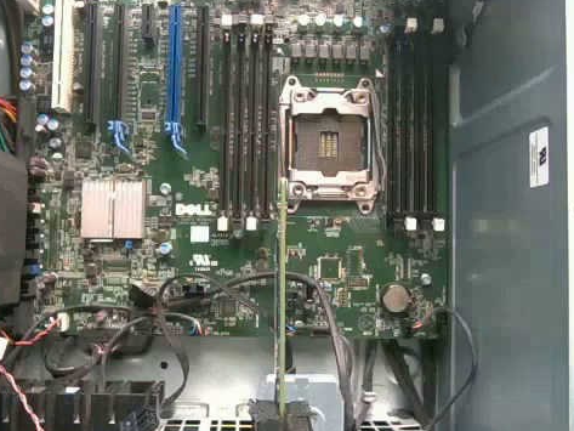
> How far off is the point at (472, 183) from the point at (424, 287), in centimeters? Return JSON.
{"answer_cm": 8.7}
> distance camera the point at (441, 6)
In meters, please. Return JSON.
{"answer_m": 0.394}
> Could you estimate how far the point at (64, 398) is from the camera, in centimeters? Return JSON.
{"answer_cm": 30.5}
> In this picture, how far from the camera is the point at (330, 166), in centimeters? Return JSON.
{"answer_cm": 37.1}
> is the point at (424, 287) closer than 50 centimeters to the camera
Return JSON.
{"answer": true}
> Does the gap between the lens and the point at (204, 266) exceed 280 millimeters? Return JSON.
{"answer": true}
